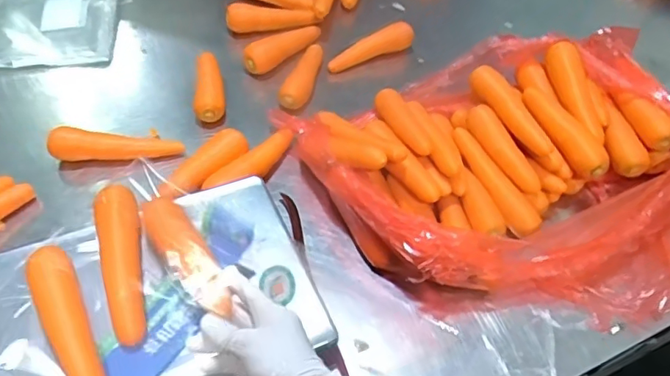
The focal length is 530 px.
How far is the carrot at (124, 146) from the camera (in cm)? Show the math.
Edges: (46, 143), (183, 144)
Physical size: about 19.3 cm
Size in pixels = sqrt((183 - 46)^2 + (144 - 143)^2) = 137 px
Distance from the camera = focal length * physical size / size in pixels = 530 * 19.3 / 137 = 74.7 cm
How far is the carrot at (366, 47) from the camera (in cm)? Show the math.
Edges: (327, 64), (414, 34)
Physical size: about 16.4 cm
Size in pixels = sqrt((414 - 327)^2 + (64 - 34)^2) = 92 px
Distance from the camera = focal length * physical size / size in pixels = 530 * 16.4 / 92 = 94.5 cm
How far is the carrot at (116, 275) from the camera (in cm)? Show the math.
Edges: (111, 185), (135, 346)
Physical size: about 15.7 cm
Size in pixels = sqrt((135 - 111)^2 + (346 - 185)^2) = 163 px
Distance from the camera = focal length * physical size / size in pixels = 530 * 15.7 / 163 = 51.0 cm
